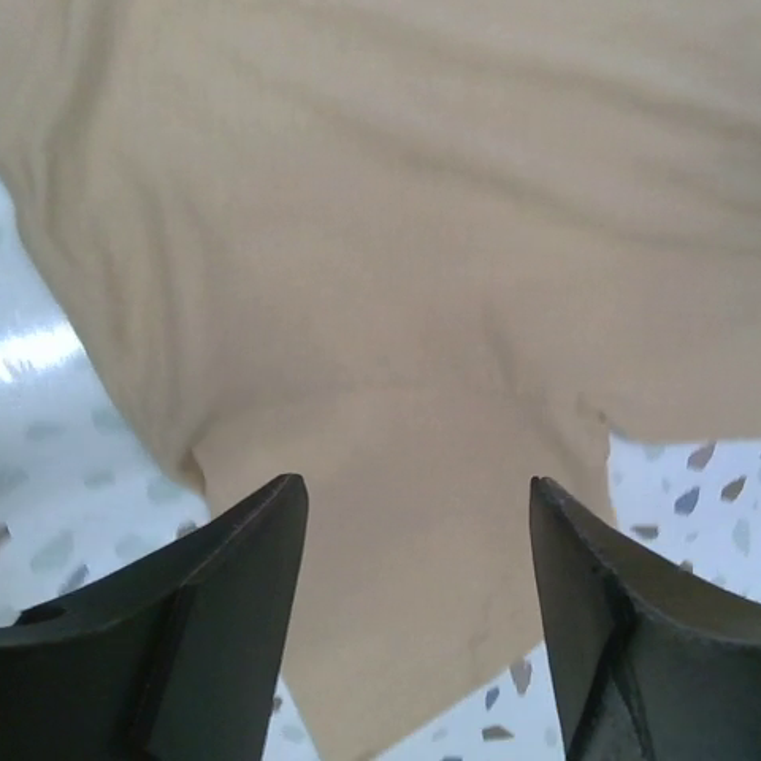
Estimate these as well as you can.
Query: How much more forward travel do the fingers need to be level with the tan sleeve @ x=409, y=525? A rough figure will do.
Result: 7 cm forward.
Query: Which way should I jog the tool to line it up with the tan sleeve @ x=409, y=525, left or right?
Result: Left, as far as I can tell.
